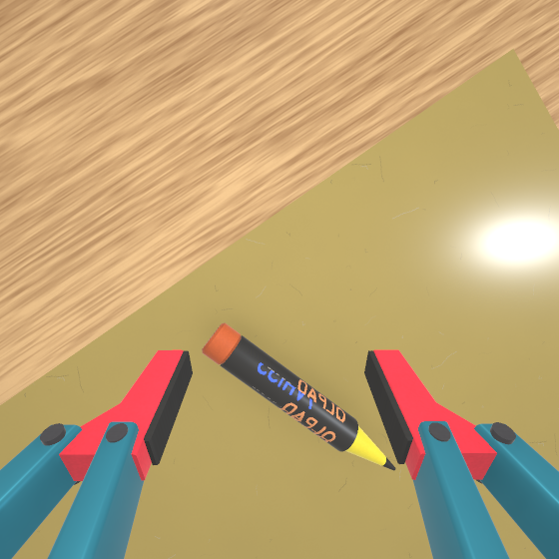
(1) At what distance from the camera does the marker at <290, 393> appear? Round it.
Solution: around 4 inches
(2) I'm wondering how far the point at <225, 158> is from the marker at <290, 393>. Round it.
Solution: around 4 inches
(3) How far is the point at <225, 158> from where the picture was taken? Round it.
Solution: around 5 inches
